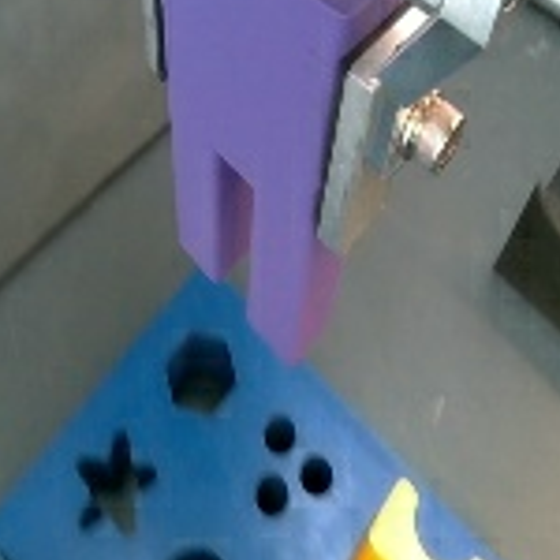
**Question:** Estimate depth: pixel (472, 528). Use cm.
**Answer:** 38.0 cm

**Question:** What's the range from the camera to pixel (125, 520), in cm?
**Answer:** 35.9 cm

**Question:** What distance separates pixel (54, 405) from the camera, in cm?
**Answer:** 38.9 cm

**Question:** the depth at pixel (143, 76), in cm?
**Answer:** 46.8 cm

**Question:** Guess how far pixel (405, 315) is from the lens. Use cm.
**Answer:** 43.8 cm

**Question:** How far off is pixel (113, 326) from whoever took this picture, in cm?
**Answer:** 41.6 cm

